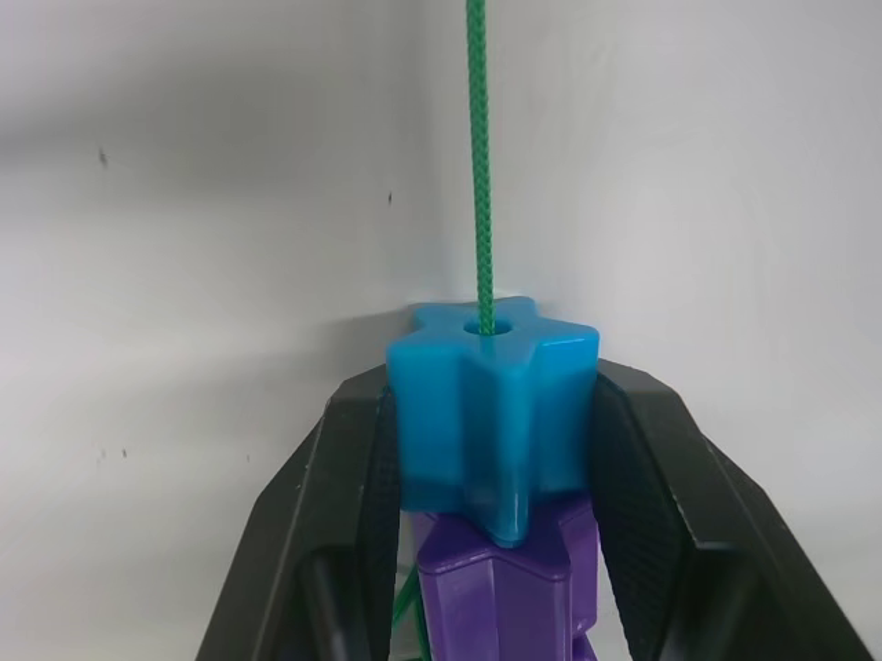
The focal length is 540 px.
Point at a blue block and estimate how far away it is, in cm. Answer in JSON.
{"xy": [494, 409], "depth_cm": 7.6}
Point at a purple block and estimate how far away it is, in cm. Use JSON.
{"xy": [500, 605], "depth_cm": 8.6}
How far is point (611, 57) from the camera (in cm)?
8.9
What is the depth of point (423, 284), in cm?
10.1
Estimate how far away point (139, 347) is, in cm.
10.5
